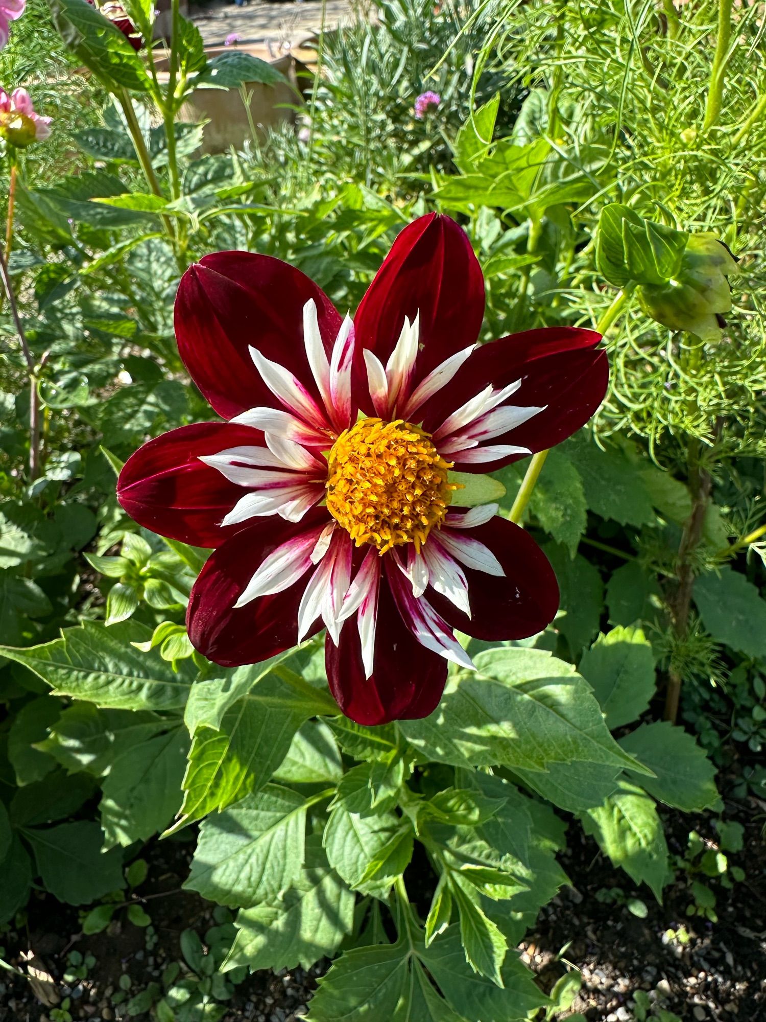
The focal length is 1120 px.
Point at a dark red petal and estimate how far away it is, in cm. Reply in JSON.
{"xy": [423, 290], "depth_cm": 23.0}
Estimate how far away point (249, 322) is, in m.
0.227
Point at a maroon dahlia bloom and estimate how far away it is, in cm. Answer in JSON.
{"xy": [358, 468], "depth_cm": 22.6}
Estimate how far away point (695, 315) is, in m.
0.234
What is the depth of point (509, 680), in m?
0.289
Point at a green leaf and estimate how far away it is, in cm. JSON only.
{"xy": [517, 715], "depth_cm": 28.0}
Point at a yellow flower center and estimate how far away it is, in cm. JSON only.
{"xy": [387, 483], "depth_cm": 22.2}
